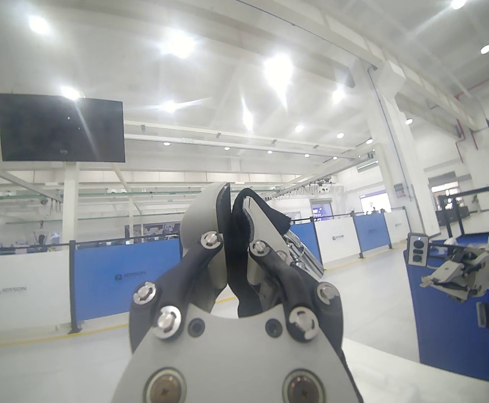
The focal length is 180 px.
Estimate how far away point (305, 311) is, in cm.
6.4
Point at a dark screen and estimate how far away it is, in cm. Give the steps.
Pixel: (61, 130)
Opposite edges: (62, 162), (63, 96)
Size in the image = sqrt((63 - 62)^2 + (162 - 96)^2) = 66 px
True size ≈ 106.5 cm
Depth = focal length * true size / size in the image = 180 * 106.5 / 66 = 290.5 cm
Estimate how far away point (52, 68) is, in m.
3.090
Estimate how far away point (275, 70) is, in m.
4.416
